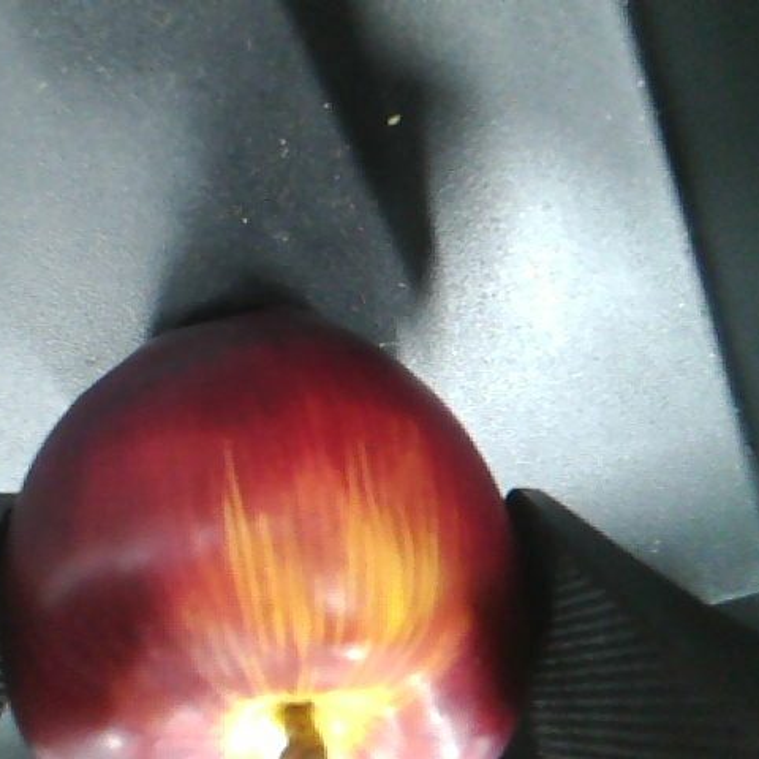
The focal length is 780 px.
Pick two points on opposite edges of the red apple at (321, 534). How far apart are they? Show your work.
Real size ≈ 6.3 cm
Opposite edges: (10, 534), (511, 534)
Apparent size = 511 - 10 = 501 px
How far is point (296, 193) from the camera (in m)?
0.131
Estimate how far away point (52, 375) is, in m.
0.149
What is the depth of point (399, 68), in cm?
12.0
